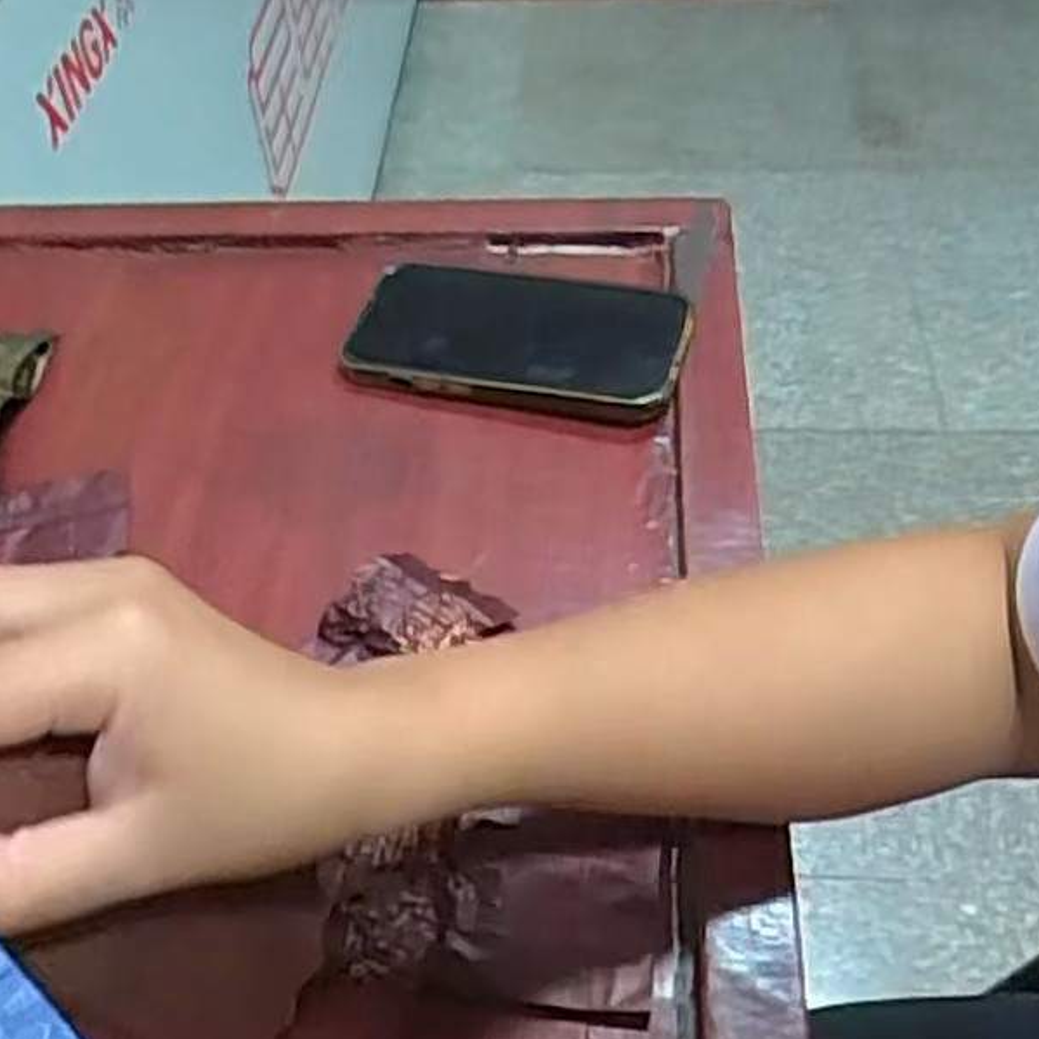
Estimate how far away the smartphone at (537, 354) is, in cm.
53.7
